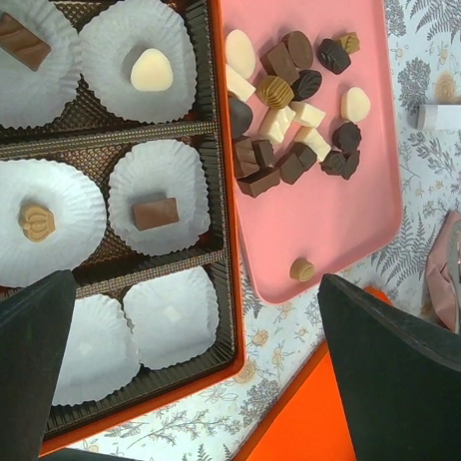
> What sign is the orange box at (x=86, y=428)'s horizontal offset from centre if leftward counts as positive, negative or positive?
positive
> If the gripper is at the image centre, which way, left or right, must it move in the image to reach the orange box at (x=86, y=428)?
left
